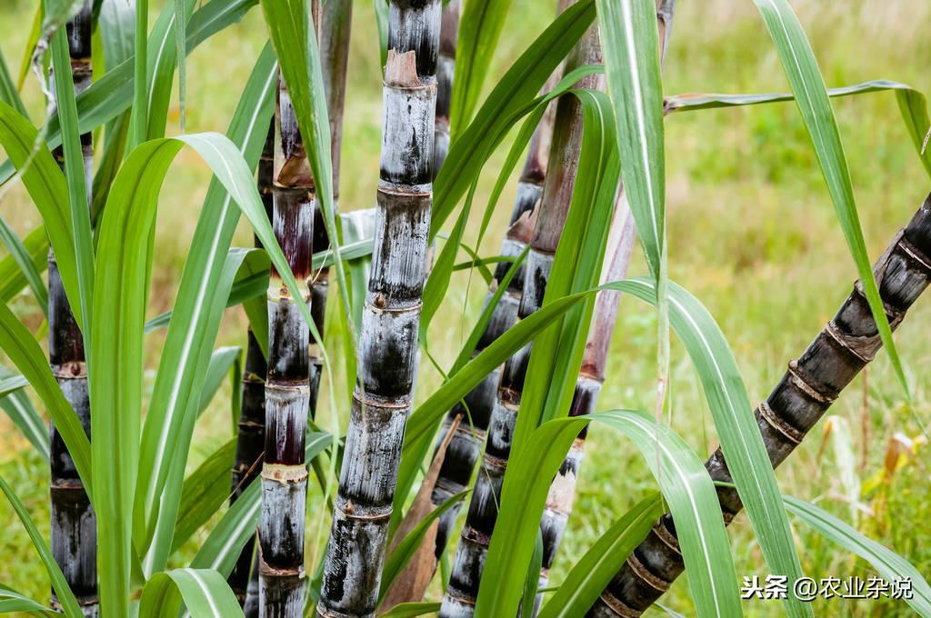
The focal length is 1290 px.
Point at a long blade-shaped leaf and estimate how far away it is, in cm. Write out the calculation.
Position in the image: (197, 313)
Edge pixels: (138, 548), (265, 49)
Span in the image = sqrt((265 - 138)^2 + (548 - 49)^2) = 515 px
True span: about 44.8 cm
Depth = focal length * true span / span in the image = 1290 * 44.8 / 515 = 112.2 cm
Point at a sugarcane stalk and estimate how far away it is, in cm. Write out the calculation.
Position in the image: (286, 375)
Edge pixels: (282, 617), (315, 3)
Span in the image = sqrt((315 - 282)^2 + (617 - 3)^2) = 615 px
True span: about 54.2 cm
Depth = focal length * true span / span in the image = 1290 * 54.2 / 615 = 113.7 cm
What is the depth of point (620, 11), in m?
0.852
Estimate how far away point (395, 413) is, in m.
1.105
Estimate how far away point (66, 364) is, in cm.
128.9
